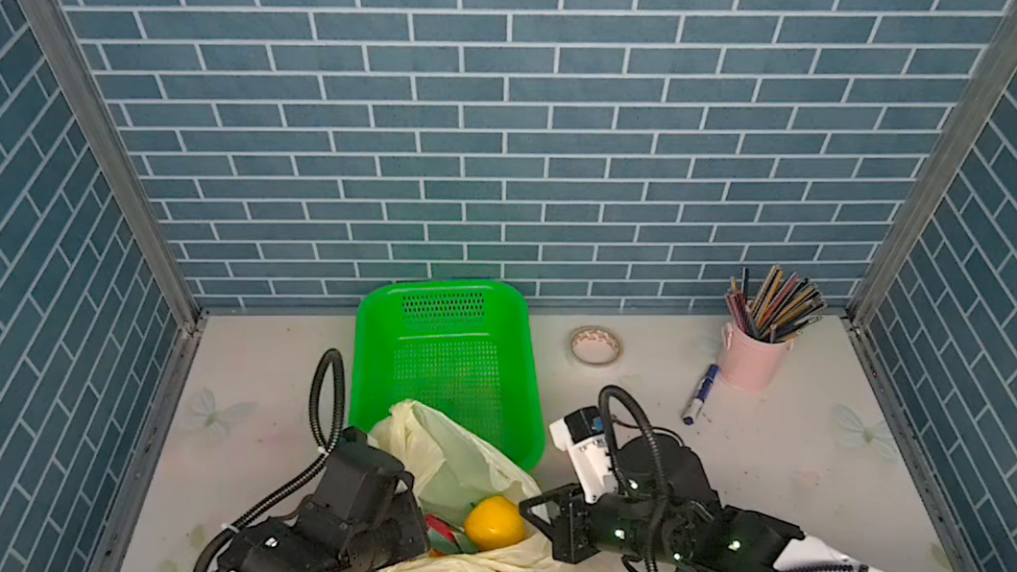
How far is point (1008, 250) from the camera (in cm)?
92.0
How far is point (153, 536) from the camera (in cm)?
96.5
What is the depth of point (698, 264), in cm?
119.3
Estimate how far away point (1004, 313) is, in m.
0.928
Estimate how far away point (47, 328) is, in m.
0.874
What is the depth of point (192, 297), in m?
1.245
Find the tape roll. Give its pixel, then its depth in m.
(594, 347), 1.181 m
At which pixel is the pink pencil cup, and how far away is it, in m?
(749, 366), 1.099 m
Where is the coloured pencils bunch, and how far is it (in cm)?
(782, 304), 106.3 cm
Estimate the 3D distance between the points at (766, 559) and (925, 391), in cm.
71.0
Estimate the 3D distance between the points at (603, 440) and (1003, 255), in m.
0.646
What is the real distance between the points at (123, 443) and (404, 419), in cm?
56.9
